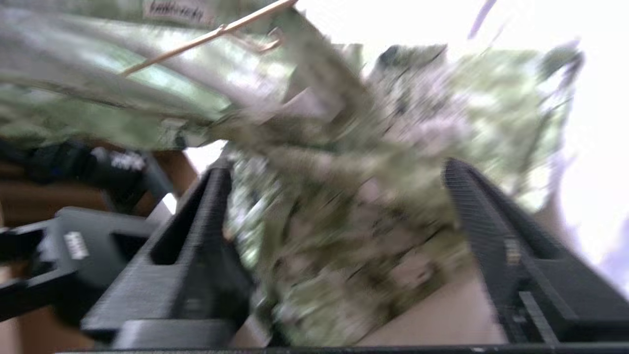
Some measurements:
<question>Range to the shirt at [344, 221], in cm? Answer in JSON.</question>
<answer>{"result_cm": 38.5}</answer>
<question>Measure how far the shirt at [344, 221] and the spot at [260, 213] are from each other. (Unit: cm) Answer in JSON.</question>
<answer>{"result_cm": 14.5}</answer>
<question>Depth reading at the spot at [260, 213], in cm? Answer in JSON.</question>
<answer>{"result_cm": 47.2}</answer>
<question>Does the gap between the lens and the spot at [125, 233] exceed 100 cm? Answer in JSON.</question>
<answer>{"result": false}</answer>
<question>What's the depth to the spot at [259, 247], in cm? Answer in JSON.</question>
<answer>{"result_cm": 47.6}</answer>
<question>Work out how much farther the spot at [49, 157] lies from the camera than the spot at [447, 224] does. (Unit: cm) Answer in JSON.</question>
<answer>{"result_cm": 24.2}</answer>
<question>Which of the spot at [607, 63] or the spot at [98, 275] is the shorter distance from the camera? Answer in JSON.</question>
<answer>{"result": "spot at [607, 63]"}</answer>
